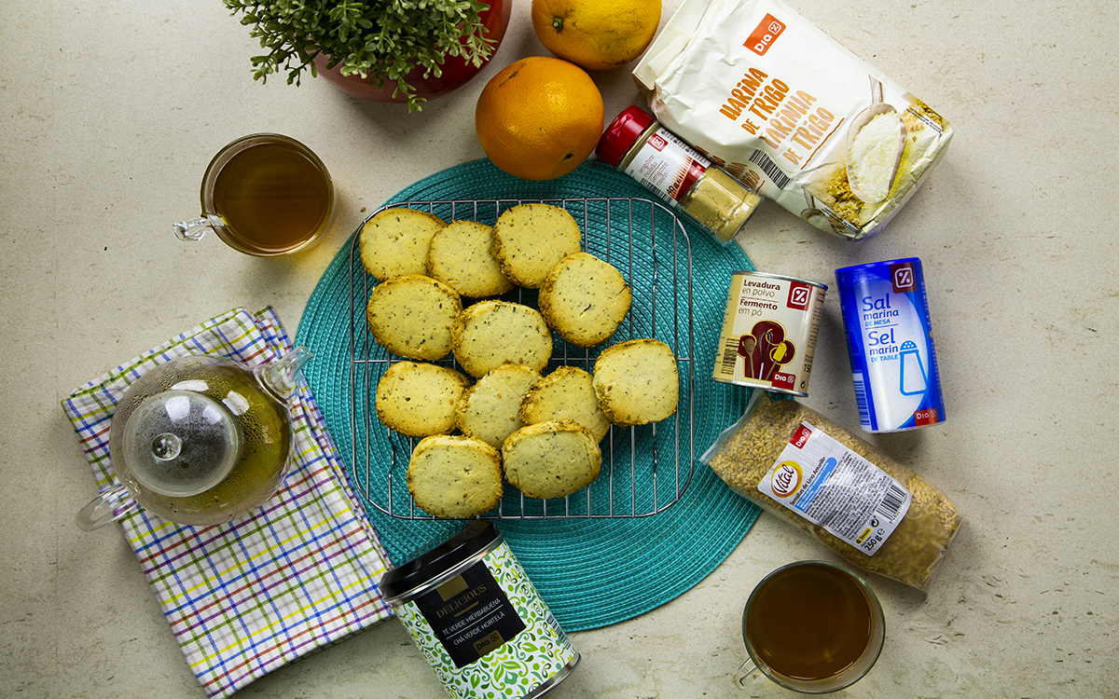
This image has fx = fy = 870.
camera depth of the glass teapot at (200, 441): 533 millimetres.
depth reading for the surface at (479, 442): 629 millimetres.
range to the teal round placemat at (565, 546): 673 millimetres.
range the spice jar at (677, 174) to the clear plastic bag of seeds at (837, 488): 254 millimetres.
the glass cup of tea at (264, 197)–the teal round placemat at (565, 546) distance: 349 millimetres.
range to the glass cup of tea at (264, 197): 650 millimetres.
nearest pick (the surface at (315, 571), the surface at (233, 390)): The surface at (233, 390).
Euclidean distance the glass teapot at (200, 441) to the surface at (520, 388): 217 millimetres.
